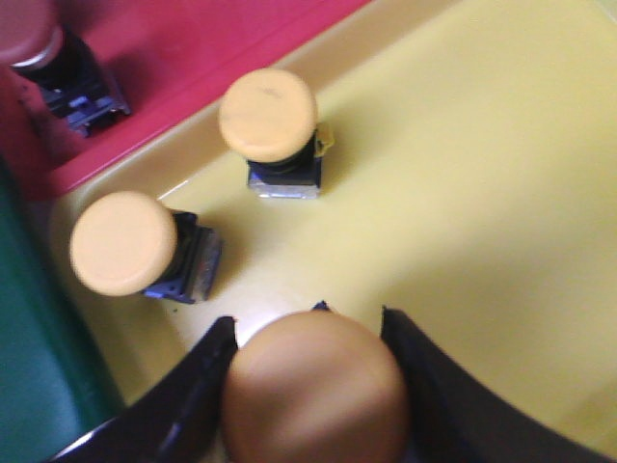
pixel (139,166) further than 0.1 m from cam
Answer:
Yes
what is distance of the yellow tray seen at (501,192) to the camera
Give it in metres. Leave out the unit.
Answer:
0.242
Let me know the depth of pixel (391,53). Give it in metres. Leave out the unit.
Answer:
0.266
